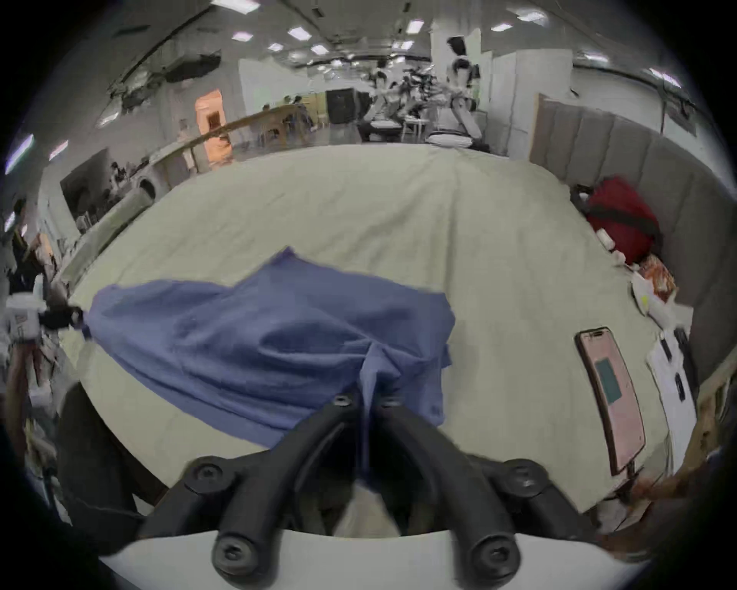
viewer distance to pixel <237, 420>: 12.6 centimeters
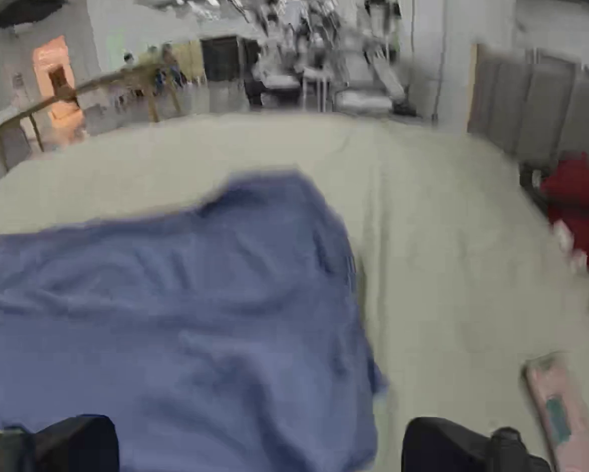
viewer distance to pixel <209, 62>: 677.7 centimeters
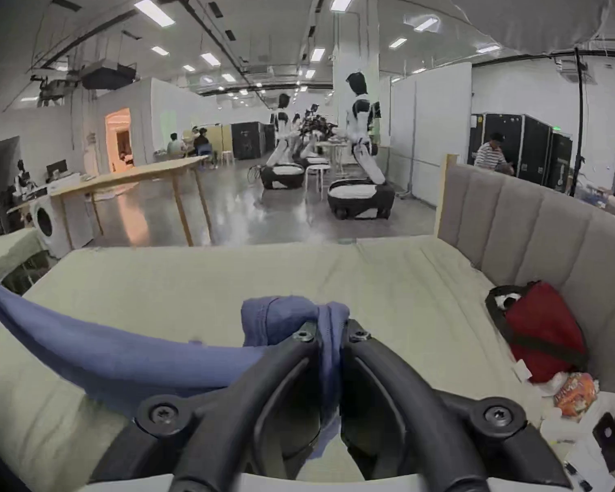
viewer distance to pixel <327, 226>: 228.8 centimeters
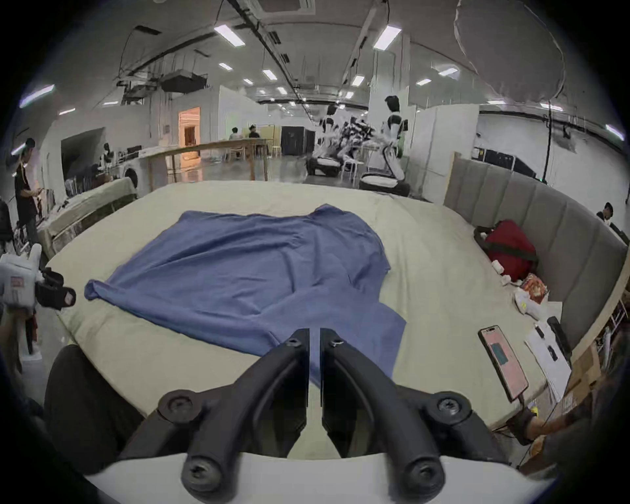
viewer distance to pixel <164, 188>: 101.6 centimeters
